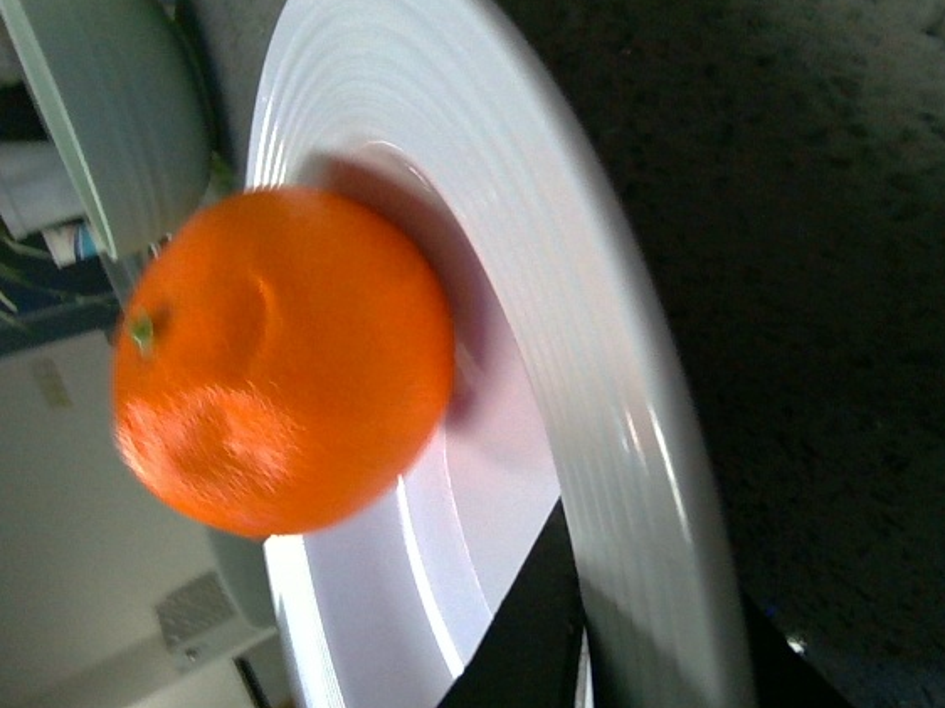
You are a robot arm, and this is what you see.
For the orange at pixel (281, 374), the width is 0.07 m.
